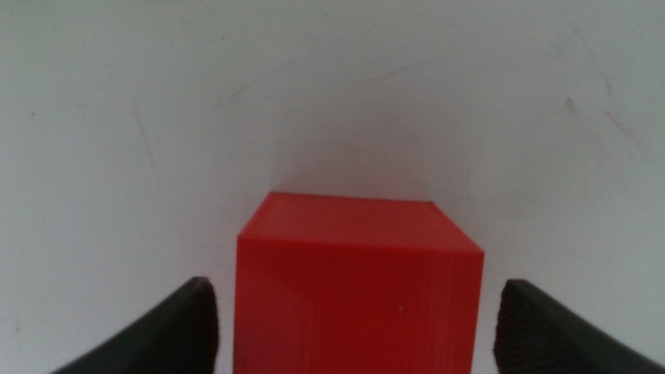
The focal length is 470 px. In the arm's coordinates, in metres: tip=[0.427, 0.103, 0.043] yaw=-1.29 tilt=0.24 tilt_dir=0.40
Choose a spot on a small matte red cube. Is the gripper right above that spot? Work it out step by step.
Small matte red cube: at (358, 269)
Going straight down, the gripper lands at: (358, 311)
Gap right in the picture ≈ -0.001 m
Gap up in the picture ≈ 0.016 m
Picture right, in the arm's axes = (cos(yaw), sin(yaw)) = (cos(-1.29), sin(-1.29)) = (0.277, -0.961)
Picture up, in the arm's axes = (-sin(yaw), cos(yaw)) = (0.961, 0.277)
Move = gap right * picture right + gap up * picture up = -0.001 * (0.277, -0.961) + 0.016 * (0.961, 0.277) = (0.015, 0.005) m
Target = tip + move = (0.427, 0.103) + (0.015, 0.005) = (0.442, 0.108) m
Length of the move = sqrt(0.015^2 + 0.005^2) = 0.016 m
Lined up (within 0.02 m)? 0.016 < 0.02, so yes
